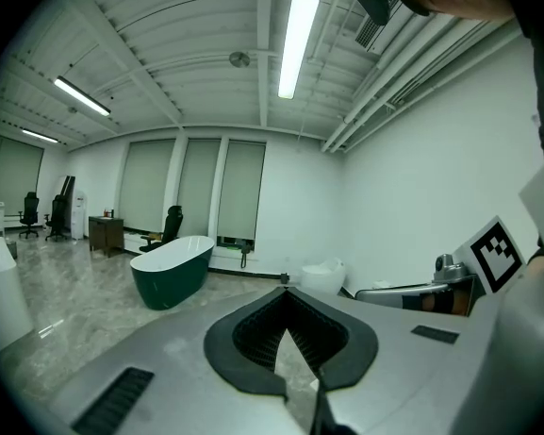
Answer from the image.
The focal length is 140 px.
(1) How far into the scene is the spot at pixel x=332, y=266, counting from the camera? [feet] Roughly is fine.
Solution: Approx. 6 feet.
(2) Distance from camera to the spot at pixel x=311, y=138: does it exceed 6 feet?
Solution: Yes.
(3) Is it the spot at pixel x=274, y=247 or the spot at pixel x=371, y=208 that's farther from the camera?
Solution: The spot at pixel x=274, y=247.
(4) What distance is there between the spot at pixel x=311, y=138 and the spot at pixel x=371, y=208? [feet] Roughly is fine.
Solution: Approx. 6 feet.
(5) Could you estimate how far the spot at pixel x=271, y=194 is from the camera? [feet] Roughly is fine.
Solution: Approx. 8 feet.
